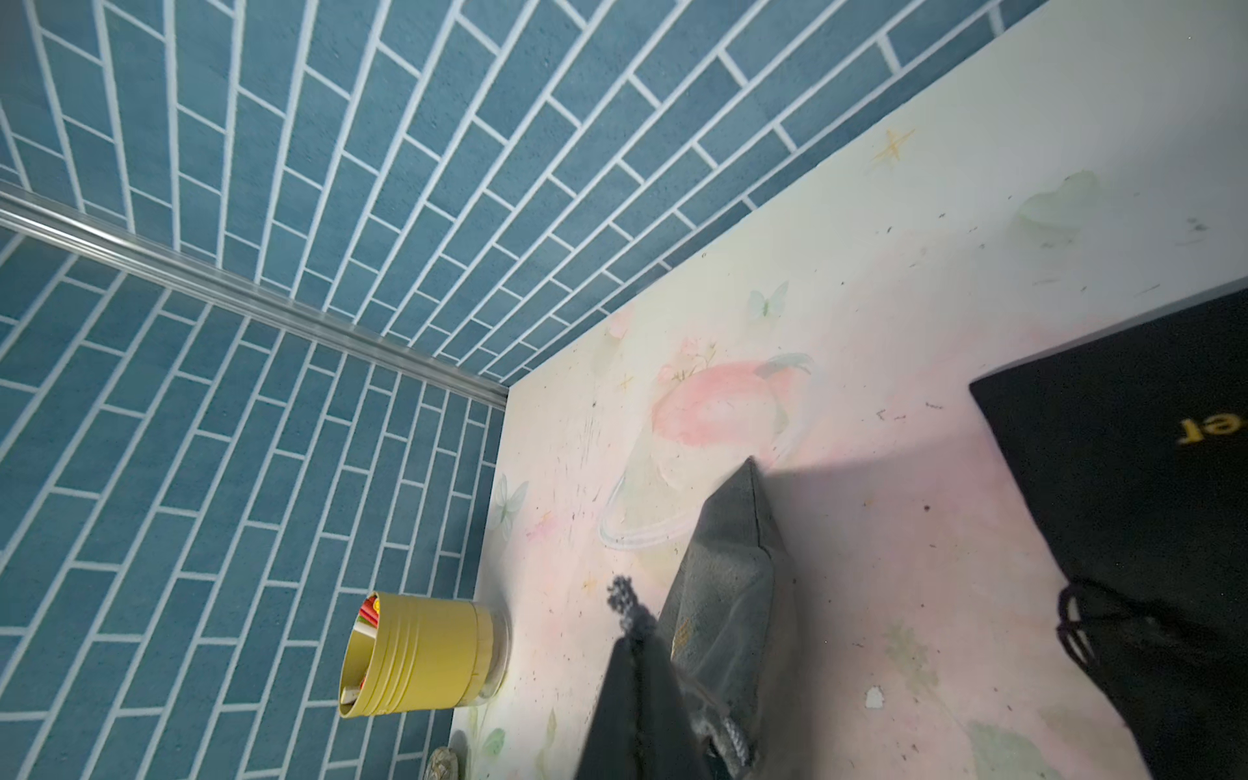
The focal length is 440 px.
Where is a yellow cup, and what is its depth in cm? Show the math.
Position in the image: (426, 654)
Opposite edges: (345, 653), (505, 668)
Apparent size = sqrt((505 - 345)^2 + (668 - 653)^2) = 161 px
Real size: about 18.4 cm
Depth = focal length * real size / apparent size = 440 * 18.4 / 161 = 50.3 cm
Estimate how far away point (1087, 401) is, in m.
0.22
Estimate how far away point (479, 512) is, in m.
0.76
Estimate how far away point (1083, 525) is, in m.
0.19
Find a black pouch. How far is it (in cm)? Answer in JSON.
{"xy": [1135, 486], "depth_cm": 18.1}
